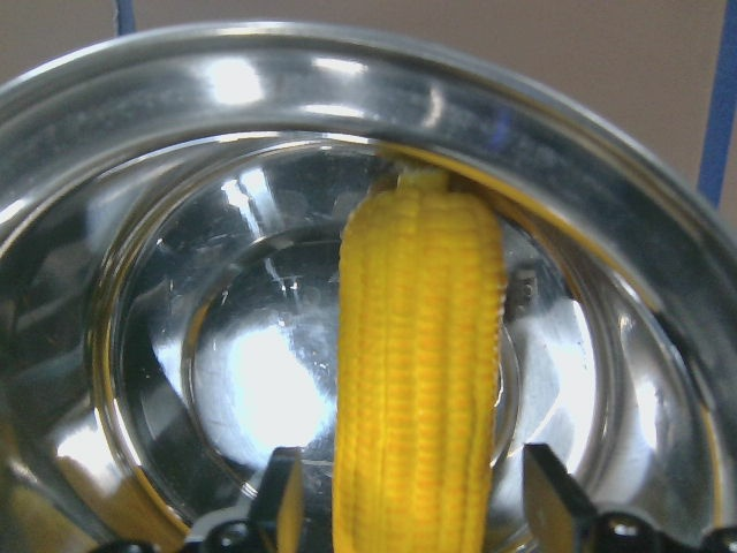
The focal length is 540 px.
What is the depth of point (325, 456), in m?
0.222
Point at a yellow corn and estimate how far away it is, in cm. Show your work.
Pixel: (420, 250)
Edges: (339, 360), (498, 365)
Apparent size = √((498 - 339)² + (365 - 360)²) = 159 px
Real size ≈ 4.7 cm
Distance from the camera = focal length · real size / apparent size = 540 · 4.7 / 159 = 16.0 cm
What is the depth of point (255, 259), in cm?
20.6
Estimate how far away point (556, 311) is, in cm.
18.3
